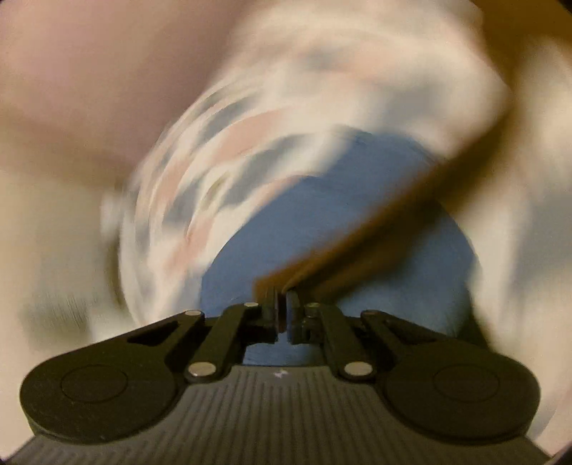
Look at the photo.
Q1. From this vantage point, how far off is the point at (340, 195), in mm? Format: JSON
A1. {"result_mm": 325}

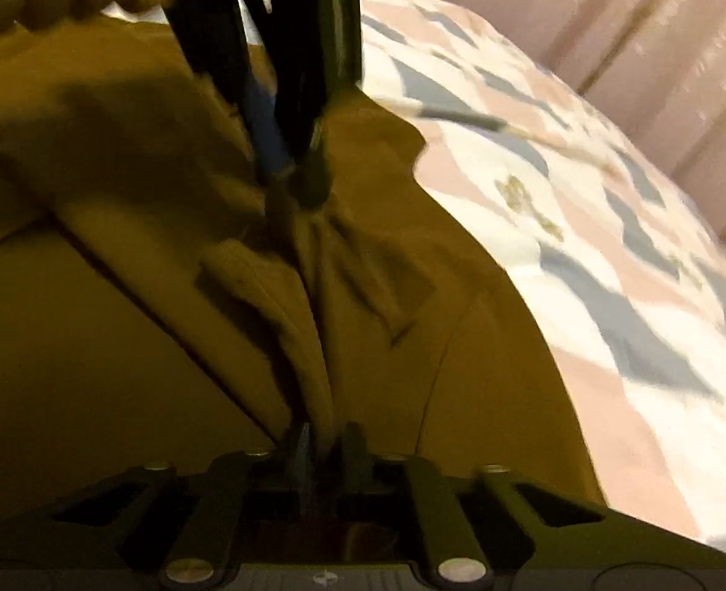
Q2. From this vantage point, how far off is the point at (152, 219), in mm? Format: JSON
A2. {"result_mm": 160}

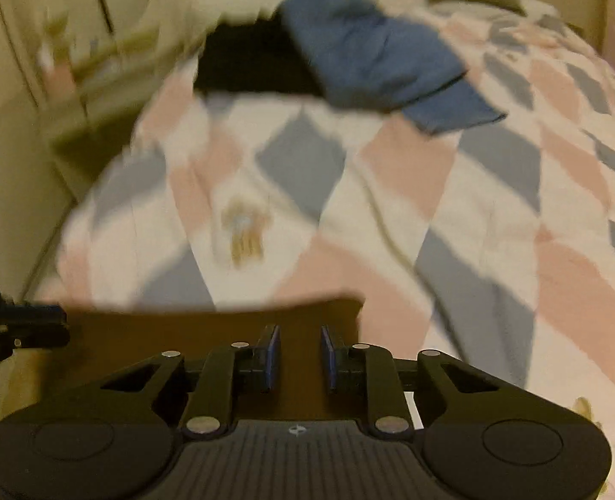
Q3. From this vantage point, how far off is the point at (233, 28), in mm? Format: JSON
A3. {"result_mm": 527}

